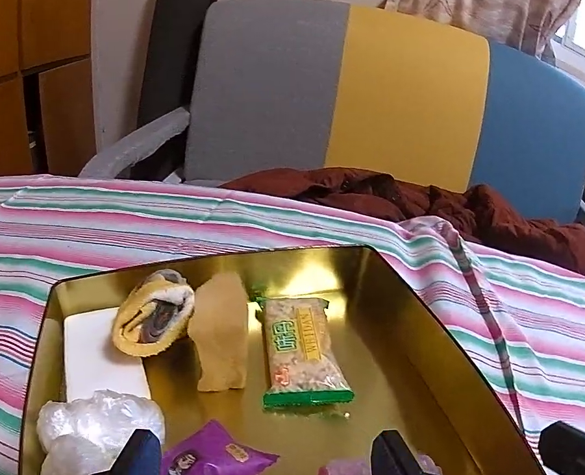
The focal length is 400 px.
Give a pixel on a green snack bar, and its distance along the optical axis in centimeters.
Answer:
(304, 352), 27.4 centimeters

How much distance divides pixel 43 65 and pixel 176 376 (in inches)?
46.93

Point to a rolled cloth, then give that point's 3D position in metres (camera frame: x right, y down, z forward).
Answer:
(154, 313), at (-0.091, 0.048, 0.249)

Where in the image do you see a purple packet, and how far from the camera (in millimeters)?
(210, 469), 172 millimeters

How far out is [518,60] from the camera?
899mm

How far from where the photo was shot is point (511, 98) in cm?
91.6

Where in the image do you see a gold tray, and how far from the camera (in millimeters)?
(456, 368), 251 millimeters

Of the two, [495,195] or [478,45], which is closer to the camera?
[495,195]

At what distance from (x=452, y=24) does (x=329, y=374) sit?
1.177 m

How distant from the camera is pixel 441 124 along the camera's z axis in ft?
3.135

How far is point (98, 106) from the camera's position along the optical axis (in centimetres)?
136.1

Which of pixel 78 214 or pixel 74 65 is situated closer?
pixel 78 214

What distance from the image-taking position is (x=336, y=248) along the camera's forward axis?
1.150 ft

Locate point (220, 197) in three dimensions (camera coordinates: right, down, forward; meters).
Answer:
(-0.096, -0.055, 0.534)

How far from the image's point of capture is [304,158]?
103.3 cm

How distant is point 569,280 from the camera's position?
19.75 inches

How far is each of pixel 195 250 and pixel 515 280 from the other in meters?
0.399

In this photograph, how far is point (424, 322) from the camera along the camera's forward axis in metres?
0.287

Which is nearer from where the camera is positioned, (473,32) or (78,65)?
(473,32)

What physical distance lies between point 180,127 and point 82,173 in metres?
0.385

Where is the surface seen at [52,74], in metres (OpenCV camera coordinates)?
(-0.719, -0.557, 1.023)
